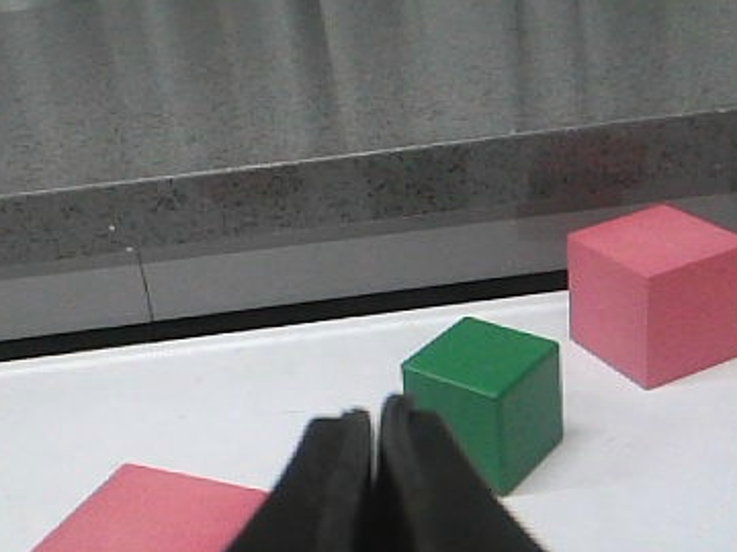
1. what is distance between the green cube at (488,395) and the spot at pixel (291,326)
That's roughly 19.2 centimeters.
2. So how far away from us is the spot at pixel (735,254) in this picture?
I'd estimate 46.0 centimeters.
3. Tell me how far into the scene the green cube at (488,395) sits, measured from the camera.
Roughly 39.4 centimeters.
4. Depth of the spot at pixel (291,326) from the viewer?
Its depth is about 56.3 centimeters.
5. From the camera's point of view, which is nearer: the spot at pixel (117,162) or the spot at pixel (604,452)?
The spot at pixel (604,452), I think.
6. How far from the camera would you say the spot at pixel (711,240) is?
I'd estimate 46.5 centimeters.
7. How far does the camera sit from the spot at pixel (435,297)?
About 57.1 centimeters from the camera.
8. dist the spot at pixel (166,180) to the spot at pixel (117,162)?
The distance is about 4.6 centimeters.
